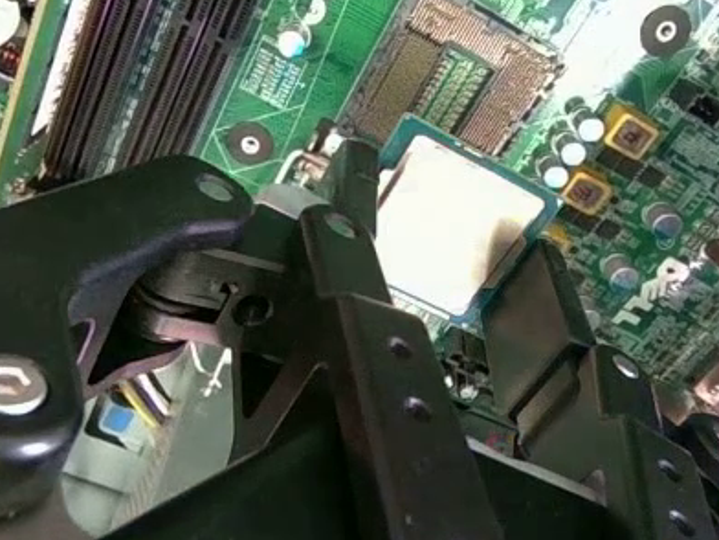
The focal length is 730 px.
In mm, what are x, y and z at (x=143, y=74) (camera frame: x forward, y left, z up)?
(180, 53, 48)

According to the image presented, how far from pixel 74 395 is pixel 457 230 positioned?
97mm

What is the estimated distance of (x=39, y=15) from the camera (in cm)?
13.7

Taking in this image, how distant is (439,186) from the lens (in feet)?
0.477

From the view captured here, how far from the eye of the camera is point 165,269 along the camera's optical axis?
0.102 m

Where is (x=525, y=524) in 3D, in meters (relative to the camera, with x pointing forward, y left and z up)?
(0.081, -0.019, -0.029)

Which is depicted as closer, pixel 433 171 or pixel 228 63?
pixel 433 171

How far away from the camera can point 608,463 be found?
3.78 inches

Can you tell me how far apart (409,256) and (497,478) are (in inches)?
2.84

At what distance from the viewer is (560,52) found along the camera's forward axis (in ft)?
0.575

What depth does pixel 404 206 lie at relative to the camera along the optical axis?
0.483 ft

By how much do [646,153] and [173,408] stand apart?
154 millimetres

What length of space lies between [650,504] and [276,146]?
135 mm

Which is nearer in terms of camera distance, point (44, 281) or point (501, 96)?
point (44, 281)

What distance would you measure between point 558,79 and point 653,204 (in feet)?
0.150

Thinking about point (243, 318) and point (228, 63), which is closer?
point (243, 318)

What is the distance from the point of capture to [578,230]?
0.663 ft

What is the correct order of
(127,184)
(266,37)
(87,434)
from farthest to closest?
(87,434)
(266,37)
(127,184)

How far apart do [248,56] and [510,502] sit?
13.2 centimetres

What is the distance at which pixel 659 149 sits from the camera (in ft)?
0.617

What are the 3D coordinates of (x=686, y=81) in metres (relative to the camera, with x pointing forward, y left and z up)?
(0.176, -0.081, 0.046)

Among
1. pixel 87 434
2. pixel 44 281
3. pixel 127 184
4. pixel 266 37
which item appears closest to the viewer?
pixel 44 281

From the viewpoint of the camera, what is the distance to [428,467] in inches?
2.85
